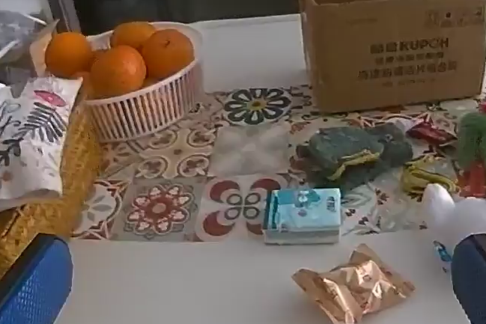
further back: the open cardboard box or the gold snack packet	open cardboard box
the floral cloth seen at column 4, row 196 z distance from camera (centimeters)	33
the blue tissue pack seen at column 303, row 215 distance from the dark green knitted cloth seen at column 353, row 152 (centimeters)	10
